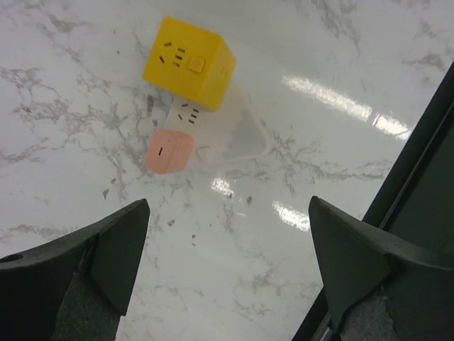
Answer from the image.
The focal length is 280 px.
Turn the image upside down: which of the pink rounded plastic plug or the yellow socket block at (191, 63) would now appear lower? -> The yellow socket block.
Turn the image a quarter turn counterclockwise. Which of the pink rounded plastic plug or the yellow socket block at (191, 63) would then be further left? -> The yellow socket block.
